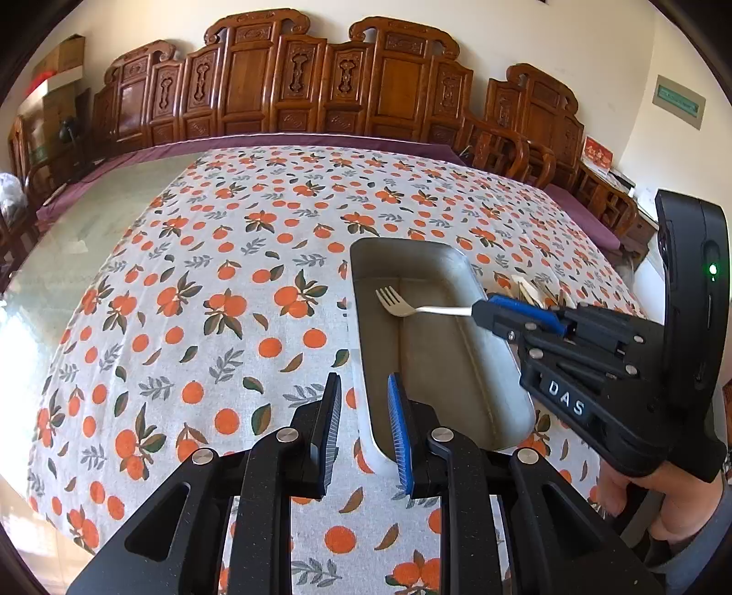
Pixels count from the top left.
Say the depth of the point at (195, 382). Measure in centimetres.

around 20.2 centimetres

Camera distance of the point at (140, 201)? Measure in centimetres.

around 37.7 centimetres

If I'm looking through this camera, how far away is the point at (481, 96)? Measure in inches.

around 40.7 inches

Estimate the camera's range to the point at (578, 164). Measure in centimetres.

around 115.4 centimetres

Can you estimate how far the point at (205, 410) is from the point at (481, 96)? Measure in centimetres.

around 161.5 centimetres

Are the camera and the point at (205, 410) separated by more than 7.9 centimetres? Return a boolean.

true

